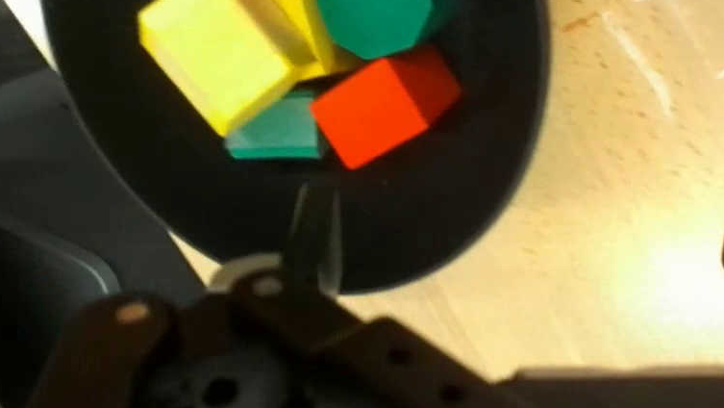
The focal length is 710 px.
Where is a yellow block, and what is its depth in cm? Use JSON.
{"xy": [226, 45], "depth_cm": 21.1}
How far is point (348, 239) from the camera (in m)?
0.239
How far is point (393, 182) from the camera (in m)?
0.255
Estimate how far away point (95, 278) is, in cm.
108.7
